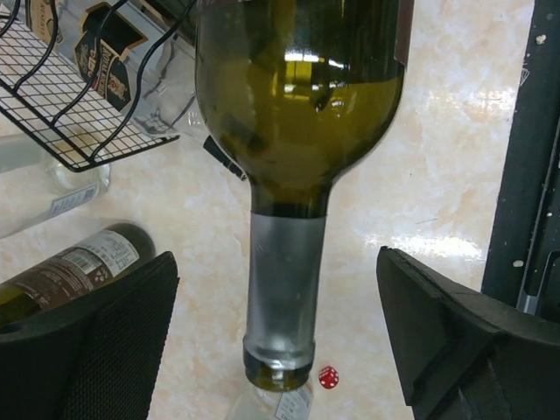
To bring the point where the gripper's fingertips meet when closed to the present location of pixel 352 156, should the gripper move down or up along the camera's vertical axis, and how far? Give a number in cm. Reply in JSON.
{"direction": "up", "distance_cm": 3.7}

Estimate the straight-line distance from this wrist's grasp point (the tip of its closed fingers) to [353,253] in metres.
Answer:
0.259

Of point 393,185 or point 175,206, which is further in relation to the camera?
point 175,206

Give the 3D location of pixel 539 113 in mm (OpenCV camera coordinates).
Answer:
(221, -82, 318)

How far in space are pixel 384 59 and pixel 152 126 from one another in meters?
0.311

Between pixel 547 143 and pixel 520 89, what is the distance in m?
0.054

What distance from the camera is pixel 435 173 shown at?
0.349 meters

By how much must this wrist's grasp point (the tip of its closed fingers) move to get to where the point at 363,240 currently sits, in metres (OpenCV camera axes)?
(0.085, 0.012, 0.239)

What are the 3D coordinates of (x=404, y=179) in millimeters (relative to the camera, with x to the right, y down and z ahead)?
(118, -29, 358)

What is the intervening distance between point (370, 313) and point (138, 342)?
1.136 ft

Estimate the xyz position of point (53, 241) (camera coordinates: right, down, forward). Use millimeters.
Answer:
(-303, 43, 504)

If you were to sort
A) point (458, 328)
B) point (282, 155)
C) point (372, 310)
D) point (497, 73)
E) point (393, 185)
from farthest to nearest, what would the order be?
point (372, 310)
point (393, 185)
point (497, 73)
point (282, 155)
point (458, 328)

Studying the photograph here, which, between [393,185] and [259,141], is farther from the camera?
[393,185]

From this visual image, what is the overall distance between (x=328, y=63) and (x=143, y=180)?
37.1 centimetres

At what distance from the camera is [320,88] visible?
0.107 metres

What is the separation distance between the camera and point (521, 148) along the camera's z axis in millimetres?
331

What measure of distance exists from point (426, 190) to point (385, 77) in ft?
0.872

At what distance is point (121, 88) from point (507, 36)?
1.049 feet

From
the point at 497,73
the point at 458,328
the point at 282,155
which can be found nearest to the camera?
the point at 458,328

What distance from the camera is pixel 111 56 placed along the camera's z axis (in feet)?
0.995

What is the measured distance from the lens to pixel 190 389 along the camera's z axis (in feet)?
1.720

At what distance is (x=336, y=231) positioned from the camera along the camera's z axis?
0.392m

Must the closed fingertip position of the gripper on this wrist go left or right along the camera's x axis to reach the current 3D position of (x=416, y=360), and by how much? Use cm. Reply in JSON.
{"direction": "right", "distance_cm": 3.9}

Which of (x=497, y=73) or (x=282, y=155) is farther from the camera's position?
(x=497, y=73)

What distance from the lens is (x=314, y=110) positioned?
11.0 cm

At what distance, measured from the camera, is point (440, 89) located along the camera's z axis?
1.069 feet

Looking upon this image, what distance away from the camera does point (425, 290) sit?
103 mm
